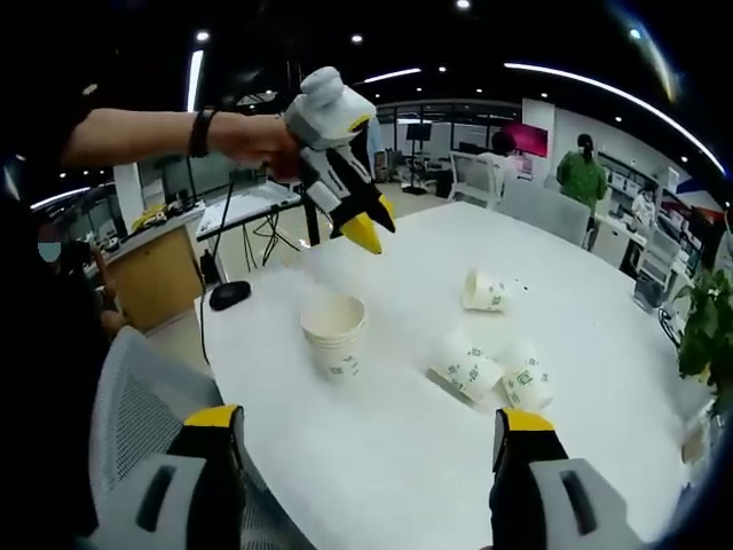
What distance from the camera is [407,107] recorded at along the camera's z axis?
420.5 cm

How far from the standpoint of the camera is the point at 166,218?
1.261 m

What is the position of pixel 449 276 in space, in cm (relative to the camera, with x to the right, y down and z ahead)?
(18.5, -3.3, 51.6)

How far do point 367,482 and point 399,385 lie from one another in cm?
13.7

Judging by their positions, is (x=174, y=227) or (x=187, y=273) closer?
(x=174, y=227)

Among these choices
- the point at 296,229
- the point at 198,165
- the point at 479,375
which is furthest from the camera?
the point at 198,165

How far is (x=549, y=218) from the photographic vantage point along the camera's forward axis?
0.793 meters

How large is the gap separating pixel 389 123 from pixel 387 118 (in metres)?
0.147

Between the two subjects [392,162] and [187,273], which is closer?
[187,273]

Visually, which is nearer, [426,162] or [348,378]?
[348,378]

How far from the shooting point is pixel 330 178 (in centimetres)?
21.7

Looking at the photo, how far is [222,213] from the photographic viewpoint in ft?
1.737

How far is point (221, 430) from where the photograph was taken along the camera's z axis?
0.071m

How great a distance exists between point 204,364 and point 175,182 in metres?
5.244

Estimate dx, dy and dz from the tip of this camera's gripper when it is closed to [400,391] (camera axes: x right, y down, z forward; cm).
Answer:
(3.2, 7.4, 16.5)

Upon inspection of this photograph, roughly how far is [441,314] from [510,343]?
0.134 meters

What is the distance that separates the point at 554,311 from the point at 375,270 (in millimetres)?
420

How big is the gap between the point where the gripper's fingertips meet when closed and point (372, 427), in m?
0.162

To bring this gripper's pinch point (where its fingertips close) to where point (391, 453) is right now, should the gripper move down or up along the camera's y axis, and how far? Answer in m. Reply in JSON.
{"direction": "down", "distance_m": 0.124}

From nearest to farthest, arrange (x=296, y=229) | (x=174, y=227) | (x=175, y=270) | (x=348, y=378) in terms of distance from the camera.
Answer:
(x=348, y=378)
(x=174, y=227)
(x=175, y=270)
(x=296, y=229)

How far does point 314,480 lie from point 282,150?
1.148ft

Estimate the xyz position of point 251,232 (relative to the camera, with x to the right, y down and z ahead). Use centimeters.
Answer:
(-144.1, -74.7, 270.6)

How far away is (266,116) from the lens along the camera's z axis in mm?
193

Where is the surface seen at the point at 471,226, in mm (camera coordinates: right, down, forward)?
(379, -237, 792)

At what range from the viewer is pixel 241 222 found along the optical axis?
1.565ft

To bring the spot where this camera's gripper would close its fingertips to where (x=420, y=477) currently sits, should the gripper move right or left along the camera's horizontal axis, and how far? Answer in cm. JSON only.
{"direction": "right", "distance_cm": 4.6}

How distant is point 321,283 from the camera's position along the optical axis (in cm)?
49.9
